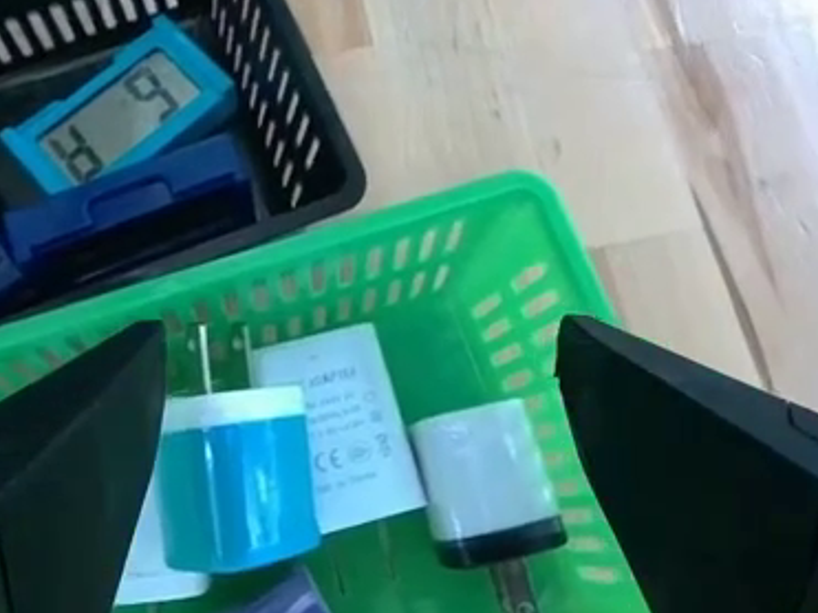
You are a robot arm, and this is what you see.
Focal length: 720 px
camera-frame move from the blue display near (120, 122) to the teal-and-white cylinder near (237, 479): 1.6 in to the right, 3.2 in down and 2.7 in back
If the robot picked up the white plug, it would carry it to the blue display by moving it to the left in the frame.
Gripper direction (vertical, image) to get away from the white plug: up.
